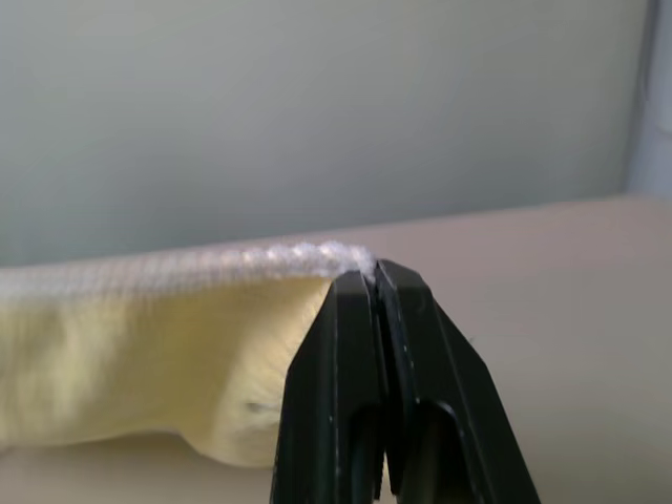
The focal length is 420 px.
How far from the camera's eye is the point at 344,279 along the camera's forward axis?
0.084m

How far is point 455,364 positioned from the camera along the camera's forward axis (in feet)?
0.209

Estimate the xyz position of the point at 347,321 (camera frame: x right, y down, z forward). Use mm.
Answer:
(3, 12, 70)

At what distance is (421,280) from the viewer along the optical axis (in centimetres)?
8.1

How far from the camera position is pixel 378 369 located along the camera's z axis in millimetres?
64

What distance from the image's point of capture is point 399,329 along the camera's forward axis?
6.9cm

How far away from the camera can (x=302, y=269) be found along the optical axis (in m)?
0.104

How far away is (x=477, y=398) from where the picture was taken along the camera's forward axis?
2.38 inches

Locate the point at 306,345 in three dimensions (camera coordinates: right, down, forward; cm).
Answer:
(-0.4, 1.6, 6.9)

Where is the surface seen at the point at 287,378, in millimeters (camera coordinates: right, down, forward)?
(-7, 20, 65)

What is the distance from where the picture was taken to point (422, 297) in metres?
0.075

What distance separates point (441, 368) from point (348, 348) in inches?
0.57

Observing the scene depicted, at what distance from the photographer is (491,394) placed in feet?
0.202
